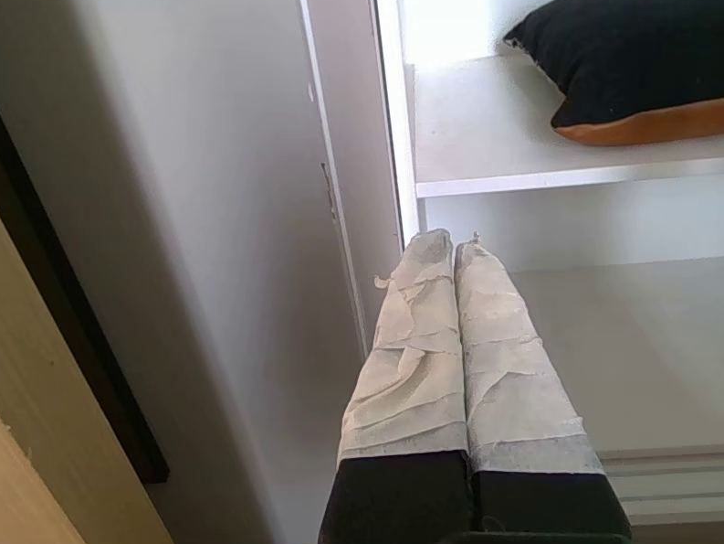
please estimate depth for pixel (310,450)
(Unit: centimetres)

60.3 cm

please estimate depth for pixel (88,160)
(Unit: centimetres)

42.0 cm

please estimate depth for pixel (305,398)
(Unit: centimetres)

55.4 cm

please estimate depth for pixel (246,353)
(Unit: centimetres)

52.4 cm

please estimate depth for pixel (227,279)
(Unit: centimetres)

47.5 cm

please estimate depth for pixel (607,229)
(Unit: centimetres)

106.7 cm

